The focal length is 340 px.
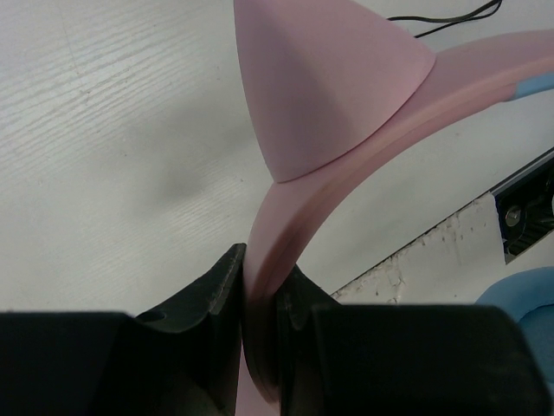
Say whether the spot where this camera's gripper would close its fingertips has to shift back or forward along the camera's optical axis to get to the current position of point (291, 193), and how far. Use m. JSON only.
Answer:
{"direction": "back", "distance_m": 0.049}

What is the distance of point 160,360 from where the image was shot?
0.046 meters

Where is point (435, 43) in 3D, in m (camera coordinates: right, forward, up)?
(0.166, 0.343, 0.173)

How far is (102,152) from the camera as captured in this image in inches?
10.73

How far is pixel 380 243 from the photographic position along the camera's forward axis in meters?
0.397

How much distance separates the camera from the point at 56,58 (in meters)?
0.244

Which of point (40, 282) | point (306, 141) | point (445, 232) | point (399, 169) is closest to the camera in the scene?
point (306, 141)

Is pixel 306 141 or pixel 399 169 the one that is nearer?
pixel 306 141

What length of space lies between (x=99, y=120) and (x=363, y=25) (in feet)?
0.782

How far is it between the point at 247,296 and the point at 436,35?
358 mm

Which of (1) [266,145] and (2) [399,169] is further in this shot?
(2) [399,169]

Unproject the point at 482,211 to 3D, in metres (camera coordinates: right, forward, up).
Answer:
(0.271, 0.435, 0.003)

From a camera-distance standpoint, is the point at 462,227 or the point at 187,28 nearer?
the point at 187,28

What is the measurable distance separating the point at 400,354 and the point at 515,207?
1.699 feet

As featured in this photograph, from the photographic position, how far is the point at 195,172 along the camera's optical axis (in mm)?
302

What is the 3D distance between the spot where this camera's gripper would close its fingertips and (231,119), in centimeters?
18.2

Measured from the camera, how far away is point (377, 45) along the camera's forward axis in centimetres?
9.0

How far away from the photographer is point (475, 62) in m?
0.080

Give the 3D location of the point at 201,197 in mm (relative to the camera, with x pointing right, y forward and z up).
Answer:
(-66, 310, 15)

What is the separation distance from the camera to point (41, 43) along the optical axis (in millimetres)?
239

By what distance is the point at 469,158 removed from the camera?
1.326ft

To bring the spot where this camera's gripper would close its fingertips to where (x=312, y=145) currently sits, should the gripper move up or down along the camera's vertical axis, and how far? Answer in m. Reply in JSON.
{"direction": "up", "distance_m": 0.036}

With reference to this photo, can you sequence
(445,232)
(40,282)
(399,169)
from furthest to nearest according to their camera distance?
1. (445,232)
2. (399,169)
3. (40,282)

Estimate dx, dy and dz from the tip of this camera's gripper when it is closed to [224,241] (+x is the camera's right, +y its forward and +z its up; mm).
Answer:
(-42, 181, -10)

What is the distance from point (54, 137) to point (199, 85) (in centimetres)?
12.0

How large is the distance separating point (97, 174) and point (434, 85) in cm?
26.7

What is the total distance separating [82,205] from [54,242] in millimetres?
39
